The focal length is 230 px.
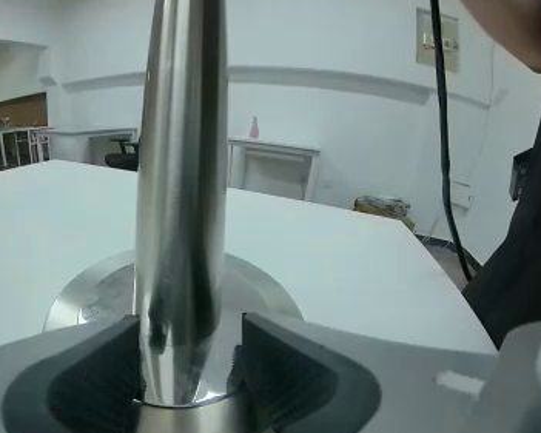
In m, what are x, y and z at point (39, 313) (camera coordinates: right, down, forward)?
(-0.167, 0.082, 0.111)

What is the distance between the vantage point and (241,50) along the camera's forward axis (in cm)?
204.9

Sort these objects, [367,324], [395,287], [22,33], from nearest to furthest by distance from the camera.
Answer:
[367,324] → [395,287] → [22,33]

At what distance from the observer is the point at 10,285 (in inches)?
4.51

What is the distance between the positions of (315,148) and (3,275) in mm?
2033

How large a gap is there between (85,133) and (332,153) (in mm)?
2594

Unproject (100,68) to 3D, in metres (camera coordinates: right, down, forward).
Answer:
(-2.142, -2.059, 2.184)

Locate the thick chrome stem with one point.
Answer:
[181,124]

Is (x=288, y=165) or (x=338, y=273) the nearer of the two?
(x=338, y=273)

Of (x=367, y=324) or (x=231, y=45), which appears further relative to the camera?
(x=231, y=45)

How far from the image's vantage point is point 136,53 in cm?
209.9

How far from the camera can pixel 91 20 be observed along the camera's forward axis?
1.898m

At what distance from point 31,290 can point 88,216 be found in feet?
0.504

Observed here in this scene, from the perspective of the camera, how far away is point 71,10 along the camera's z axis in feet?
5.910

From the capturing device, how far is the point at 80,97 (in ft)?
7.949

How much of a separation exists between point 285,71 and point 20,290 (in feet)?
8.320

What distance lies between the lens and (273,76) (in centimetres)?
216.1

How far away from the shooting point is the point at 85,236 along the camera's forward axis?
21.3 centimetres
